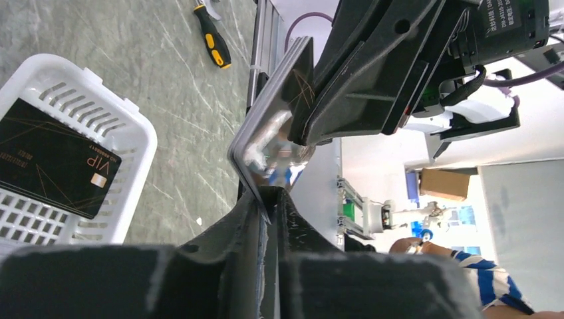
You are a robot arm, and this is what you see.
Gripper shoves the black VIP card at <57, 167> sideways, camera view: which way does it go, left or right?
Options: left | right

left

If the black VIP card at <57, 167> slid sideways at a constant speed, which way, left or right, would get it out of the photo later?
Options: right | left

right

